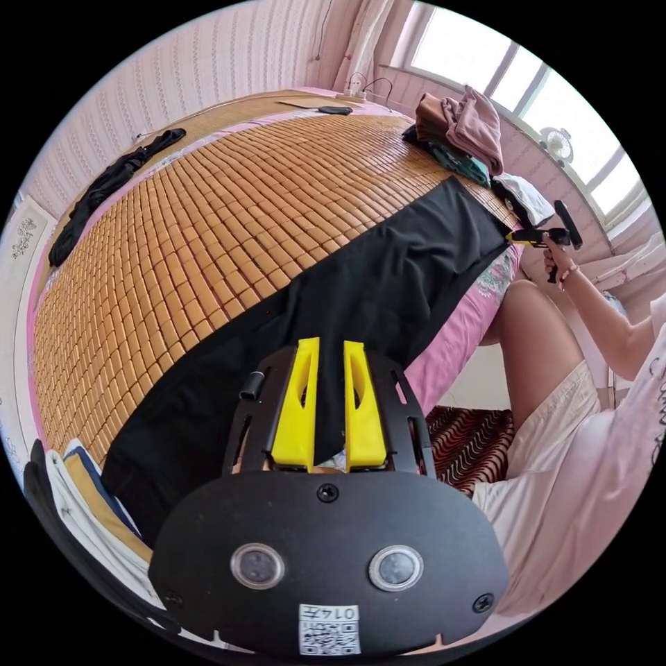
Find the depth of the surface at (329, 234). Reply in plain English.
Somewhere near 304 millimeters.
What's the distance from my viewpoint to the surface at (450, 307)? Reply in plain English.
The camera is 295 millimeters from the surface at (450, 307).
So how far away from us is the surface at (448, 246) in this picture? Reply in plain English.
The surface at (448, 246) sits about 331 millimeters away.
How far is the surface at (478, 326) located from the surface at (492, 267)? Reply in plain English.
About 179 millimeters.
